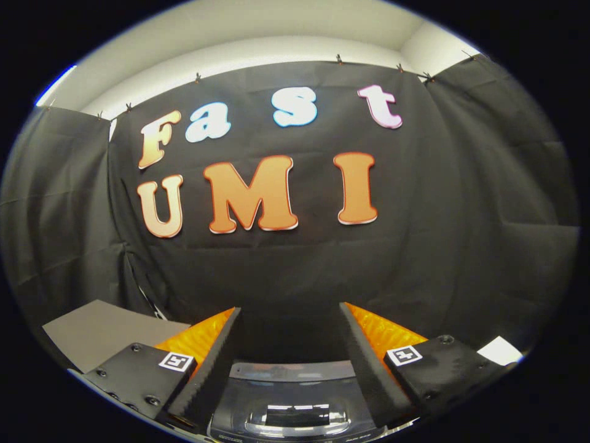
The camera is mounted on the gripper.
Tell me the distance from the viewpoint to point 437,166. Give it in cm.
Looks like 74.0 cm.
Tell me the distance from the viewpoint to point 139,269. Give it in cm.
Looks like 80.6 cm.
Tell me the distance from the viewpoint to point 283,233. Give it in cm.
Looks like 77.4 cm.
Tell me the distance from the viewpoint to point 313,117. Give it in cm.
Looks like 72.8 cm.
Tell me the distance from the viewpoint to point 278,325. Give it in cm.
Looks like 82.7 cm.
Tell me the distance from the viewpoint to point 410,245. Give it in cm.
Looks like 77.2 cm.
